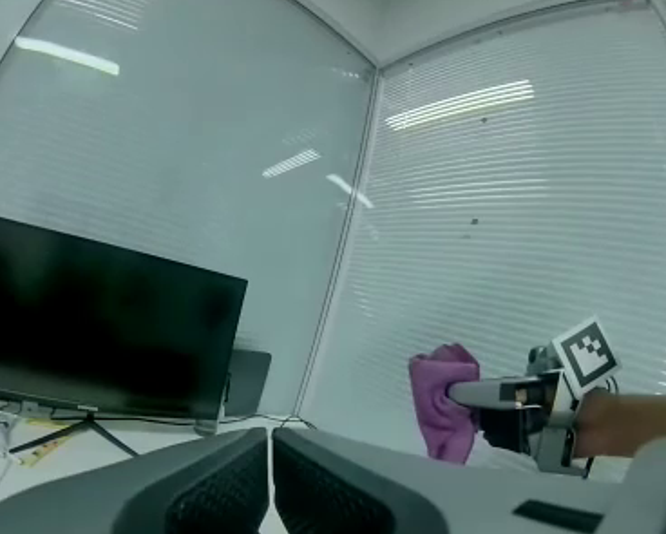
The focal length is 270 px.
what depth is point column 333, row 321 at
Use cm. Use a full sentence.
In camera coordinates, point column 333, row 321 has a depth of 107.1 centimeters.
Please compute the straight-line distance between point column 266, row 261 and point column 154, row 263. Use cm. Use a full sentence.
The direct distance between point column 266, row 261 and point column 154, row 263 works out to 42.6 centimeters.
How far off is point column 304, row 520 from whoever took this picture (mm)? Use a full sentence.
The camera is separated from point column 304, row 520 by 74 millimeters.
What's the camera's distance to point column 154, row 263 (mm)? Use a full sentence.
Point column 154, row 263 has a depth from the camera of 493 millimeters.
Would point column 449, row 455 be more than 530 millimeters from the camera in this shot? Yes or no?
No.
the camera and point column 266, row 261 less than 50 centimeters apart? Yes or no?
No.
